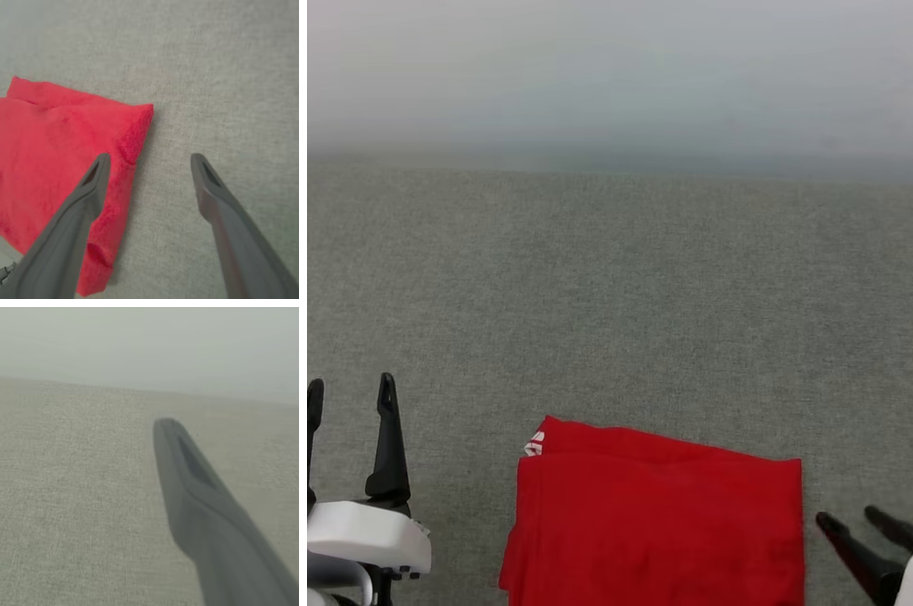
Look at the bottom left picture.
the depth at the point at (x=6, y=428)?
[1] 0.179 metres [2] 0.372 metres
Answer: 2
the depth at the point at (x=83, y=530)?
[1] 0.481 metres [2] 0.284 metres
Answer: 2
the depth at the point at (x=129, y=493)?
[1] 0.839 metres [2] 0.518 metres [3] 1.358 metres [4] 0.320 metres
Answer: 4
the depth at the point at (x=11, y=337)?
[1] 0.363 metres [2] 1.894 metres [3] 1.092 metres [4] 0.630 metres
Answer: 4
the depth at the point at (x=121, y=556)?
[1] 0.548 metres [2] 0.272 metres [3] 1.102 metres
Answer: 2
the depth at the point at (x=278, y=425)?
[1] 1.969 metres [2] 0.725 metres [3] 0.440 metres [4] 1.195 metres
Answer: 3
